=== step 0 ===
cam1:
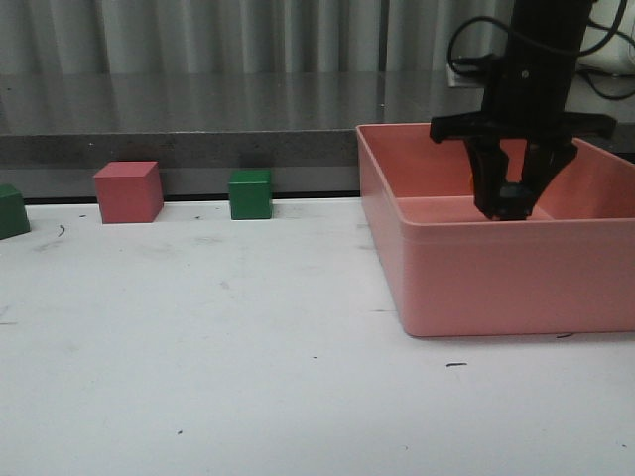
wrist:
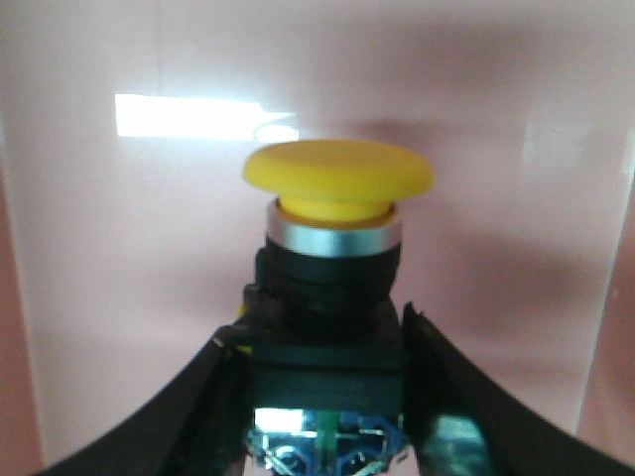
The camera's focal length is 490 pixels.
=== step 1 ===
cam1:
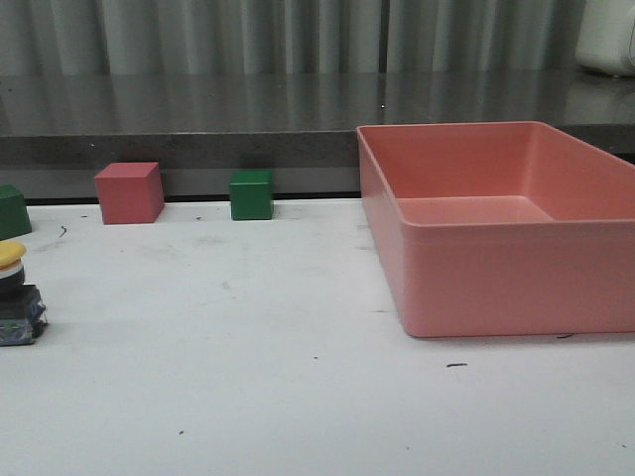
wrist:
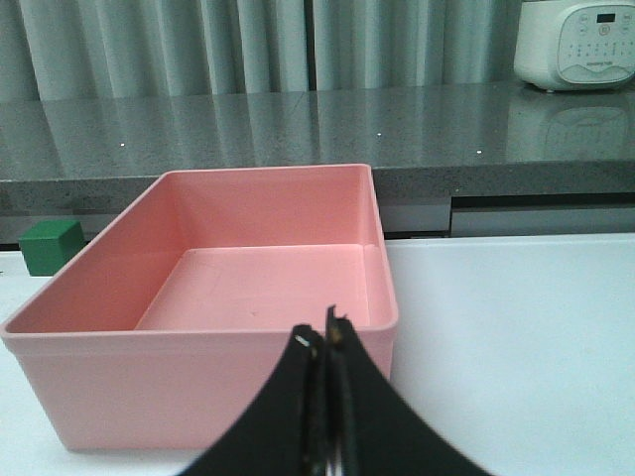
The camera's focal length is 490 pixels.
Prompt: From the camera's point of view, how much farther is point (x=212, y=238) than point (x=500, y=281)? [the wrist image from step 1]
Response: 90 millimeters.

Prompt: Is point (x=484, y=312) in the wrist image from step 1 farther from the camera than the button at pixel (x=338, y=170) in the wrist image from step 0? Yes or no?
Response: Yes.

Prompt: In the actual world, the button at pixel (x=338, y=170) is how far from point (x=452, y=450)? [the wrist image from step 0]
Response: 50 millimeters.

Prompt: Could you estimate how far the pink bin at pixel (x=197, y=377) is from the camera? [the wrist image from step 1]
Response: 296 millimeters.

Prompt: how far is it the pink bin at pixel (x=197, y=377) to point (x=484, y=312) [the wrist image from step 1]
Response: 278 millimeters.

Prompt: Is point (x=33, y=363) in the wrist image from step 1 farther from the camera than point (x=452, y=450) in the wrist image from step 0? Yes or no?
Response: Yes.

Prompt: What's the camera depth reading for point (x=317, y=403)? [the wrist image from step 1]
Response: 87 millimeters.

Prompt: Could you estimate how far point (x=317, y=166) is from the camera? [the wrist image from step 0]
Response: 91 millimeters.

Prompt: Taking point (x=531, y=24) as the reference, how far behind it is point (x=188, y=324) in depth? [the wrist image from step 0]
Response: 27 millimeters.

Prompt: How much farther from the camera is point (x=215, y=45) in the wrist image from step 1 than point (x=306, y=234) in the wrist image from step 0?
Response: 1028 millimeters.

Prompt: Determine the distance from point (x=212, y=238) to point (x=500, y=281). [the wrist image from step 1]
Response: 330 millimeters.

